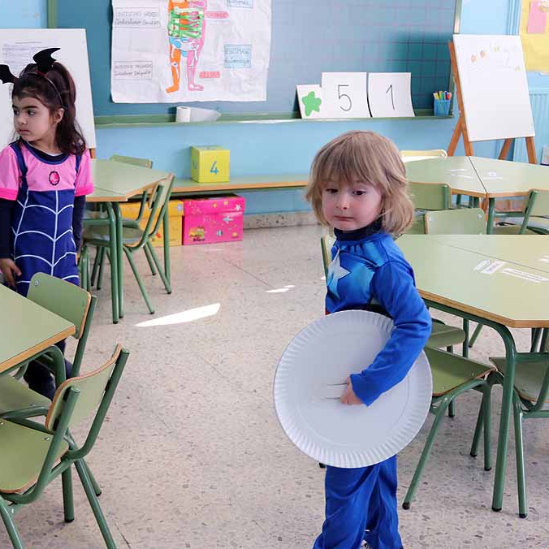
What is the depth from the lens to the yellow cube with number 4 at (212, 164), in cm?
628.5
